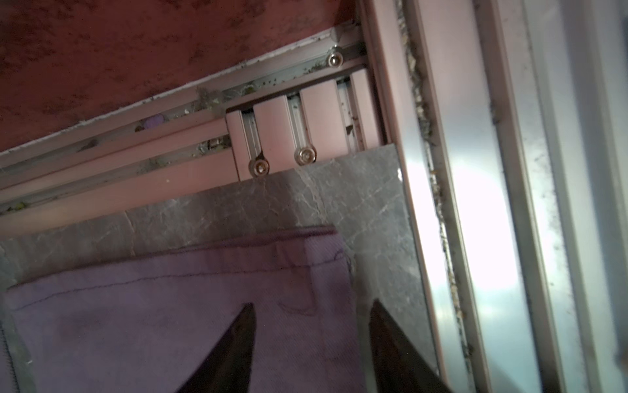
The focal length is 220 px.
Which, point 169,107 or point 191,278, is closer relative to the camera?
point 191,278

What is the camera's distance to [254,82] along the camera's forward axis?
6.45 inches

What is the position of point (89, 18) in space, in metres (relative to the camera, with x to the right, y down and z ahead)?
(-0.102, -0.075, 0.101)

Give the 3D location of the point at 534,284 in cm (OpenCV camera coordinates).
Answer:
(10.2, 3.9, 10.0)

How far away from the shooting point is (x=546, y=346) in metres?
0.101

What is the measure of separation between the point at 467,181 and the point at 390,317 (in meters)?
0.066

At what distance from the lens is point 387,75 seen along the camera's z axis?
4.04 inches

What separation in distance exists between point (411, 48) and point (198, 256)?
146 mm

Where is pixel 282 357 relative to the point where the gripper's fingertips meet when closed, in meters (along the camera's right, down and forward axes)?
(-0.015, 0.032, 0.023)

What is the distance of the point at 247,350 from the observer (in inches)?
3.34

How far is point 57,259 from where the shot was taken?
142 mm

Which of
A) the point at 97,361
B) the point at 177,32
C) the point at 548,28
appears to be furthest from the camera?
the point at 97,361

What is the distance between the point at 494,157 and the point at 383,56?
0.215 feet

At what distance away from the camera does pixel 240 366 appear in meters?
0.078

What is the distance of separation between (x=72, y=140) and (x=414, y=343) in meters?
0.298

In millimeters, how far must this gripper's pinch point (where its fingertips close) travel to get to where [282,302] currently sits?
26

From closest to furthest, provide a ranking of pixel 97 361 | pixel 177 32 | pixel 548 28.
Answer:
1. pixel 548 28
2. pixel 177 32
3. pixel 97 361

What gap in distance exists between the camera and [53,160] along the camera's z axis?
199 millimetres

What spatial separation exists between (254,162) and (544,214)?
14.5cm

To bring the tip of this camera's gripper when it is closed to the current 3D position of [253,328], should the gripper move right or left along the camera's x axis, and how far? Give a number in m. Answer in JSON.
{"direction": "left", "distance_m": 0.025}

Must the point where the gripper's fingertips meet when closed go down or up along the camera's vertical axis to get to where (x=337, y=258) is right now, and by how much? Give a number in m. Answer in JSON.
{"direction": "up", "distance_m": 0.021}

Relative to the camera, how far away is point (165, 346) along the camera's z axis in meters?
0.134

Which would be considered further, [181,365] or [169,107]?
[169,107]

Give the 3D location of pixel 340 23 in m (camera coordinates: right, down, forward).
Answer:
(0.020, -0.106, 0.148)

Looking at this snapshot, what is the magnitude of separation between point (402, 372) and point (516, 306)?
0.077 m

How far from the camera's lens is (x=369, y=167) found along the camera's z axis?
107 mm
